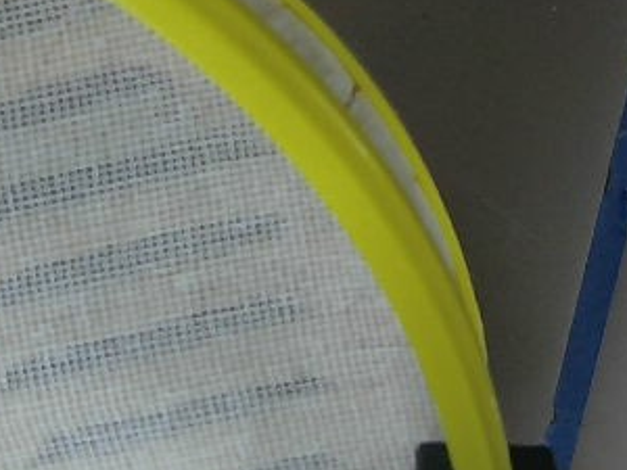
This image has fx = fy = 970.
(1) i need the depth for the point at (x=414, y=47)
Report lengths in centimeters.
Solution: 25.2
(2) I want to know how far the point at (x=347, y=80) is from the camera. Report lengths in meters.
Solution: 0.127
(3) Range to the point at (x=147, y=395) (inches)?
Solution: 6.7
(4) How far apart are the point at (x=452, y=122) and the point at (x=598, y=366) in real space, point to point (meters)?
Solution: 0.085
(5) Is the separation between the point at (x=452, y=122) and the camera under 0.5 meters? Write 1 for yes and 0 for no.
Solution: 1
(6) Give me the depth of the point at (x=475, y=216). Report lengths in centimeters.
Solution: 26.6
